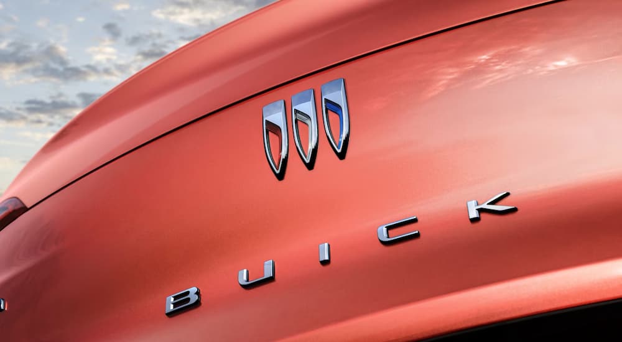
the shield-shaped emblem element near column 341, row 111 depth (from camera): 1116mm
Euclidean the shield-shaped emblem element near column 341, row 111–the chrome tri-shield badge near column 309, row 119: 39mm
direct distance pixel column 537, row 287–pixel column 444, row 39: 307mm
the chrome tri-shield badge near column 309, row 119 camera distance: 1121mm
